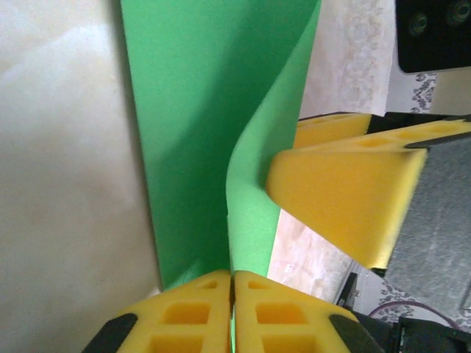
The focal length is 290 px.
What is the forward (approach-axis) distance from the jaw tips to the green paper at pixel column 207, row 59? I need it in centimeters.
2.3 cm
Tell me the sideways distance I'd have to cover to line up with the green paper at pixel column 207, row 59. I need it in centimeters.
left by 0.8 cm
